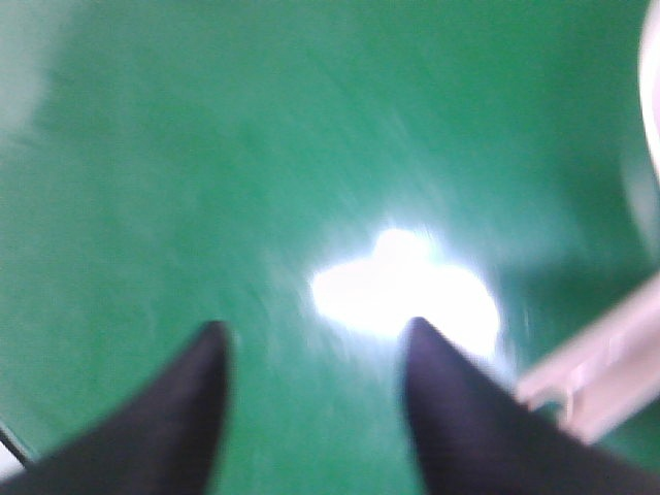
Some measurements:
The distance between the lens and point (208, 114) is 422 mm.
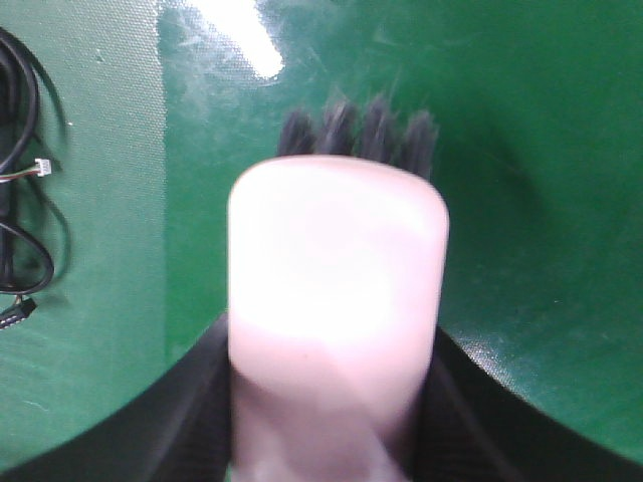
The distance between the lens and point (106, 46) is 188 mm.
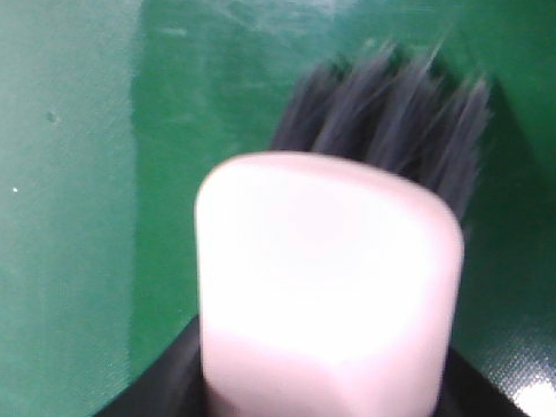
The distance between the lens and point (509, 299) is 130 mm.
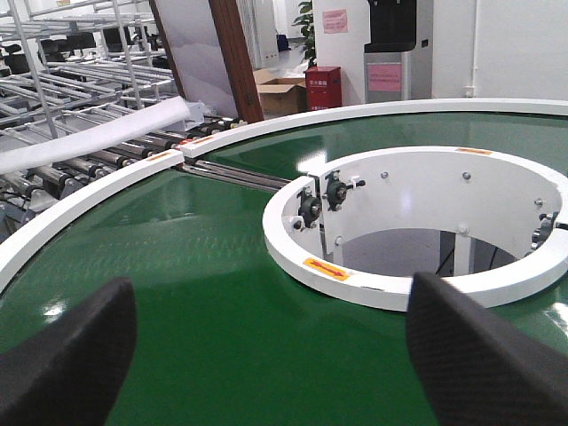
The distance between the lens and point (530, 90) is 3269 mm.
